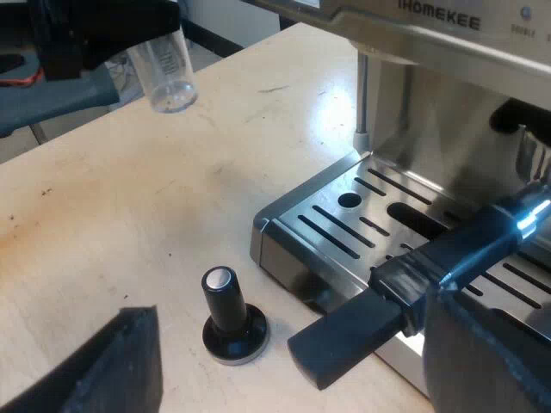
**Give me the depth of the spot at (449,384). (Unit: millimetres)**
Approximately 102 millimetres.

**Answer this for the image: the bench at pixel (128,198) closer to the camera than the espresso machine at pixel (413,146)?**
No.

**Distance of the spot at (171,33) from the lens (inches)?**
Looks like 14.4 inches.

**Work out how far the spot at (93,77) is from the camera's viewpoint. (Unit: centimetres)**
It's about 136.9 centimetres away.

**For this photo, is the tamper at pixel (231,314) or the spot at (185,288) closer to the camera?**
The tamper at pixel (231,314), I think.

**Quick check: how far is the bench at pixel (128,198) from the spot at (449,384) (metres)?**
approx 0.493 metres

